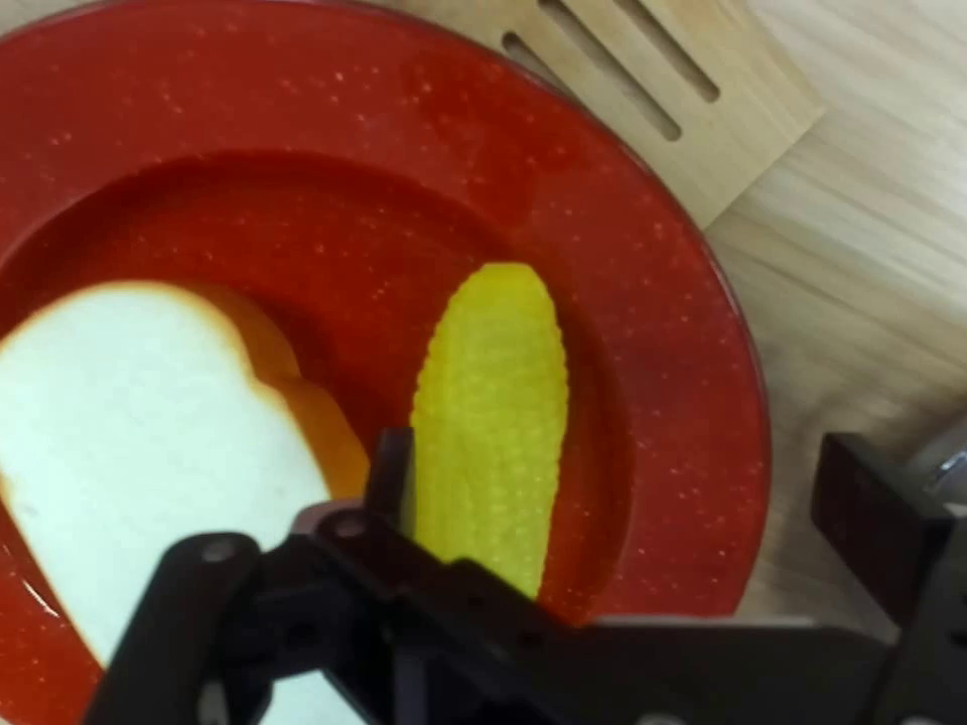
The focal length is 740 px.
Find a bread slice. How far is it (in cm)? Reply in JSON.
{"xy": [130, 402], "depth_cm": 18.3}
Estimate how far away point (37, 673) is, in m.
0.236
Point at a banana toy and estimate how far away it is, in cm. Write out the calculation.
Pixel: (493, 413)
Endpoints: (410, 415), (565, 435)
Span in the image = sqrt((565 - 410)^2 + (435 - 415)^2) = 156 px
Real span: about 3.9 cm
Distance from the camera = focal length * real span / span in the image = 740 * 3.9 / 156 = 18.5 cm
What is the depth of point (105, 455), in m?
0.192
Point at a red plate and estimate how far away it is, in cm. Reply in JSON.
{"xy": [241, 82], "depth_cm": 16.2}
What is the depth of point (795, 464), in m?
0.224
